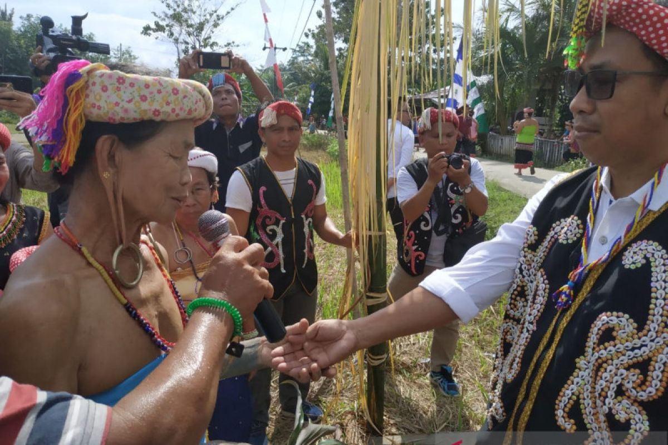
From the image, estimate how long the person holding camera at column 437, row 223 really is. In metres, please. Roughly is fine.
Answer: 1.3
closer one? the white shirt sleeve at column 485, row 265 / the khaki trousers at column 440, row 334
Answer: white shirt sleeve
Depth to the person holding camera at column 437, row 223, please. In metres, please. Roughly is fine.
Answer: 2.9
